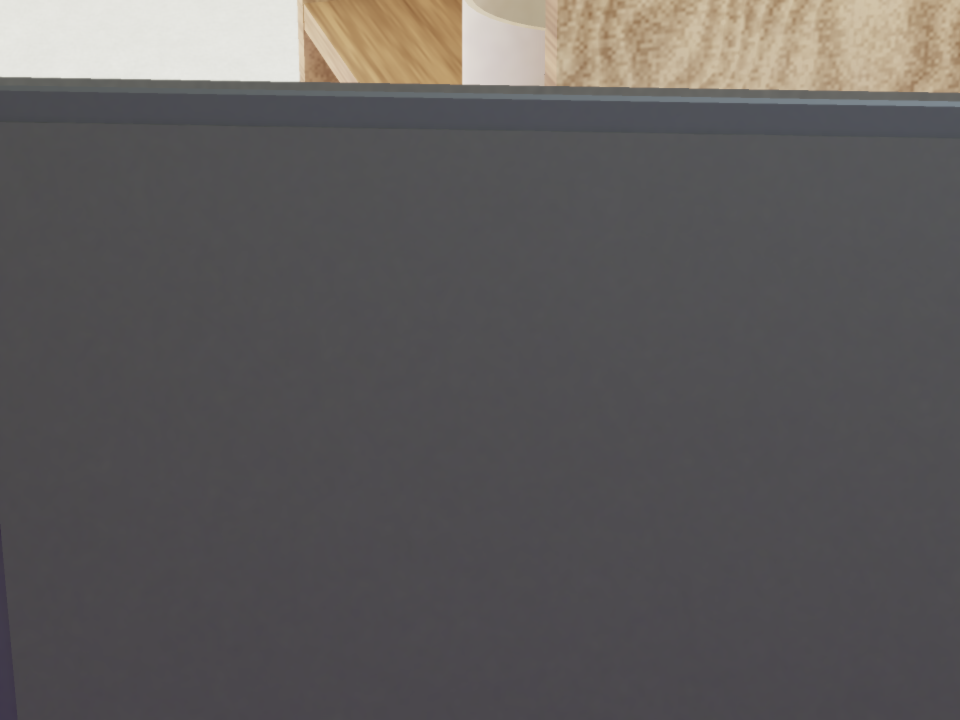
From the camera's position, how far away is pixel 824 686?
0.71 m

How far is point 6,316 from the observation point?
0.68m

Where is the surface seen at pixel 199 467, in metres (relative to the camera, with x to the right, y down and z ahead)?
(-0.073, 0.028, 0.695)

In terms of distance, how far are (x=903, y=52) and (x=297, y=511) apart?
0.999ft

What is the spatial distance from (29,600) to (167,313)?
0.10 m

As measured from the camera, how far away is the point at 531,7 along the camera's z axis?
3.474ft

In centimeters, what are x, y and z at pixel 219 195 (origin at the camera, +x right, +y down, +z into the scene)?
(-6.4, -4.1, 66.1)

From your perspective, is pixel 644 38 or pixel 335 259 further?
pixel 644 38

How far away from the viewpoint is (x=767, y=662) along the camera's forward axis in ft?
2.34

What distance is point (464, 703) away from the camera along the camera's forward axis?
2.372 feet

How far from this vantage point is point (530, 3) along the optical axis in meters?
1.06

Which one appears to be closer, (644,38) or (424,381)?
(424,381)

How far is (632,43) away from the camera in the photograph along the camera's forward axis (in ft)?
2.84

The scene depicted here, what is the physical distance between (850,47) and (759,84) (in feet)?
0.11

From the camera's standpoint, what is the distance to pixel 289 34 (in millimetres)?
4707

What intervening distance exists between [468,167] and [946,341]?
12.7cm

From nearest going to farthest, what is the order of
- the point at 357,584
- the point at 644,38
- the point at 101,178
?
1. the point at 101,178
2. the point at 357,584
3. the point at 644,38

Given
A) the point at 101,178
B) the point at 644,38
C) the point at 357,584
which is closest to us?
the point at 101,178

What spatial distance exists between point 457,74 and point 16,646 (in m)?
0.50

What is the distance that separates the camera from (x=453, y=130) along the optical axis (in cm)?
65.1

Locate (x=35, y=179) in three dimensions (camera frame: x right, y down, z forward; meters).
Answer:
(-0.110, -0.044, 0.662)

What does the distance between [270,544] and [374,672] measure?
0.154ft
